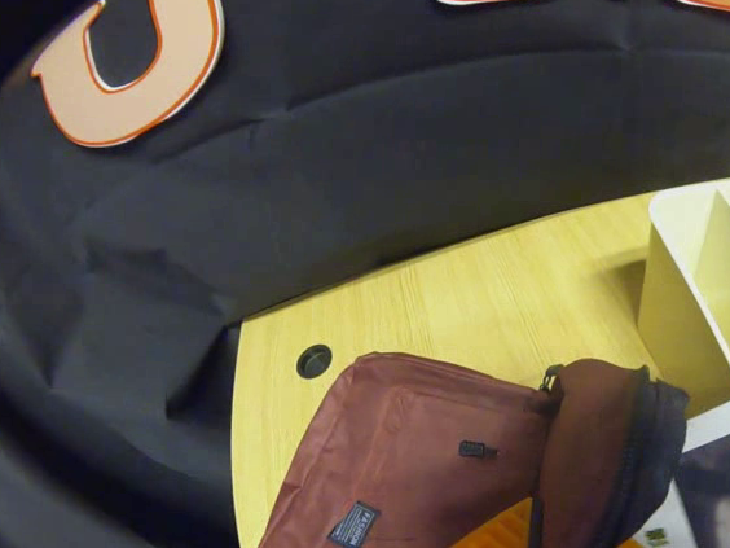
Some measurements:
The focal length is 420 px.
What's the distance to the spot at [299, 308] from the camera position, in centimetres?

63.6cm

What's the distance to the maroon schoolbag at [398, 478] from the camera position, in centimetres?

33.6cm

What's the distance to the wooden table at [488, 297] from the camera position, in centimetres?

50.9cm

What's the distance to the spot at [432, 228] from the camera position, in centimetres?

54.7cm

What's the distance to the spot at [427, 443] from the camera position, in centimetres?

34.8cm

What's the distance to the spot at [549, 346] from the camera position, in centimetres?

42.0cm

